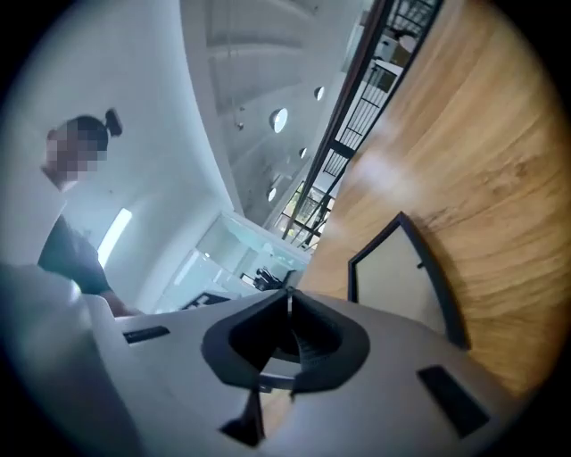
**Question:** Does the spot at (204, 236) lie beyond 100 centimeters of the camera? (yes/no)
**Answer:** yes

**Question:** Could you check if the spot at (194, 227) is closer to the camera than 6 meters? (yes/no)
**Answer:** yes

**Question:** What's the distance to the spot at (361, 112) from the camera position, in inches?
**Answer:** 146.9 inches from the camera.

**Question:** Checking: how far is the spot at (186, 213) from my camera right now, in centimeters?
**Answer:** It's about 242.3 centimeters away.

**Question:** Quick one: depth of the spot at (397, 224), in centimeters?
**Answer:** 14.1 centimeters from the camera.

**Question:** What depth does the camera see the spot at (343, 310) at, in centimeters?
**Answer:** Roughly 6.6 centimeters from the viewpoint.

